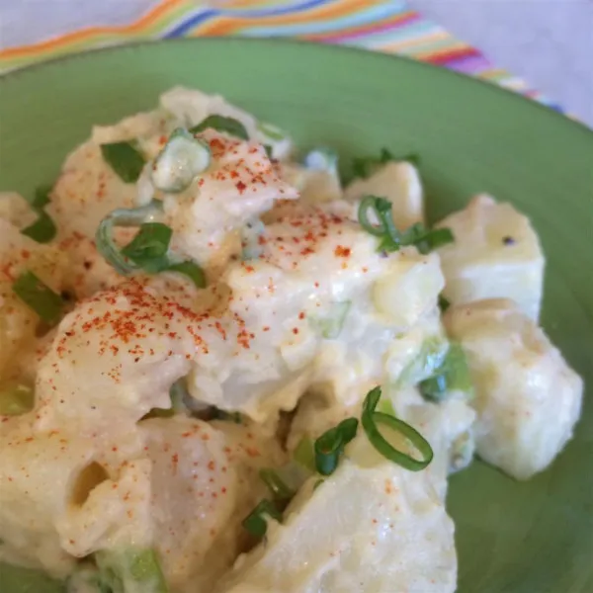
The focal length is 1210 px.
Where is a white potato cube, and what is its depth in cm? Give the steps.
Pixel: (516, 386)
Edges: (484, 301), (544, 467)
Size in the image = √((544 - 484)² + (467 - 301)²) = 177 px
Actual size ≈ 2.9 cm
Depth = focal length × actual size / size in the image = 1210 × 2.9 / 177 = 19.8 cm
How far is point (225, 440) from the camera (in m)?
0.189
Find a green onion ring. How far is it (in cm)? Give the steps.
Pixel: (397, 426)
Edges: (363, 404), (424, 467)
Size in the image = √((424 - 363)² + (467 - 404)²) = 88 px
Actual size ≈ 1.3 cm
Depth = focal length × actual size / size in the image = 1210 × 1.3 / 88 = 17.9 cm
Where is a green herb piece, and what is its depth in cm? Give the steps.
Pixel: (392, 232)
Edges: (358, 211), (450, 242)
Size in the image = √((450 - 358)² + (242 - 211)²) = 97 px
Actual size ≈ 1.6 cm
Depth = focal length × actual size / size in the image = 1210 × 1.6 / 97 = 20.0 cm
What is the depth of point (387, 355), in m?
0.192
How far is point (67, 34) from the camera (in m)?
0.283
